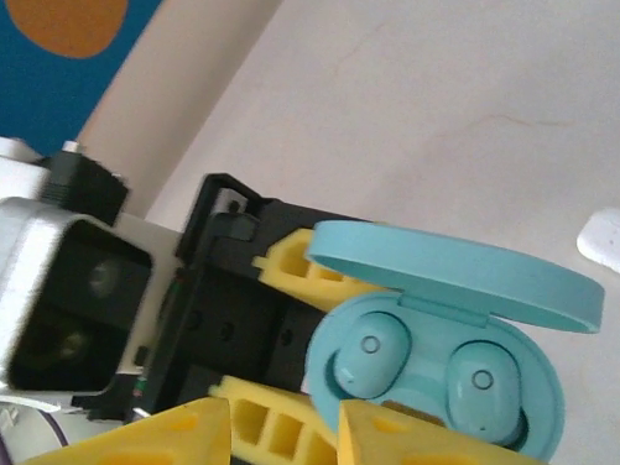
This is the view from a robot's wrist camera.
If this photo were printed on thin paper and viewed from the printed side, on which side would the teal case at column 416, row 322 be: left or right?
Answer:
Right.
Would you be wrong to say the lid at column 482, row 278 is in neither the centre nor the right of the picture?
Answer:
Yes.
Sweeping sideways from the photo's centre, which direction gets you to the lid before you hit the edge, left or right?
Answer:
Right.
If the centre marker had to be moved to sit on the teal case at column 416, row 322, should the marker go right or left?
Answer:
Right.
